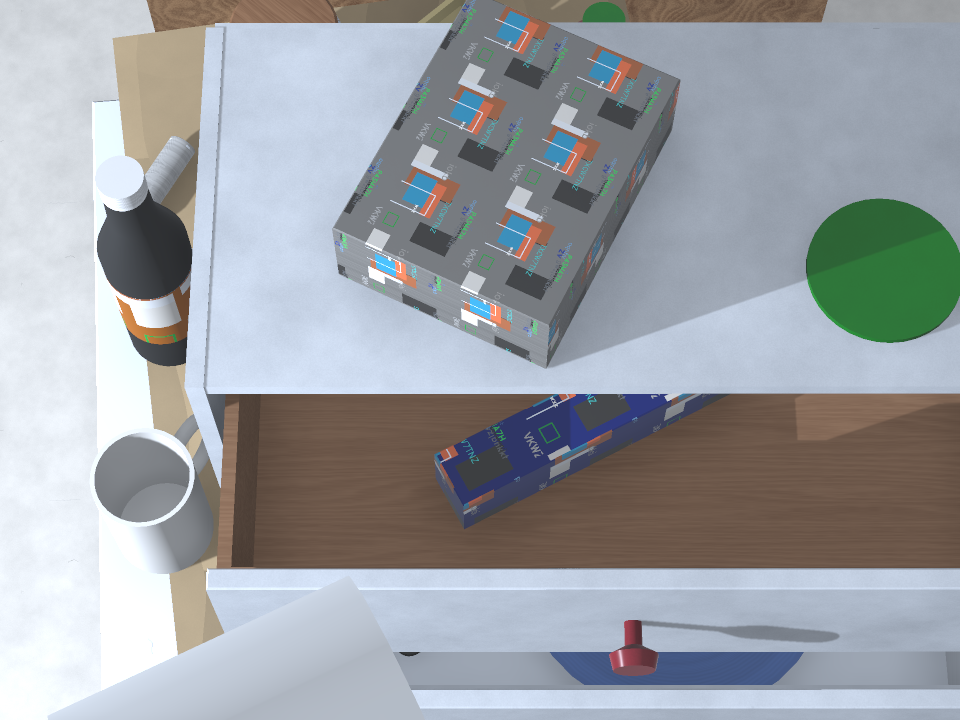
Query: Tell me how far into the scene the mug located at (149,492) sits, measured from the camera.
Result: 143 cm.
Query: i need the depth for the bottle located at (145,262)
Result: 133 cm.
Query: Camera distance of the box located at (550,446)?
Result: 123 cm.
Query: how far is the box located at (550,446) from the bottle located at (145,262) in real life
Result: 30 cm.
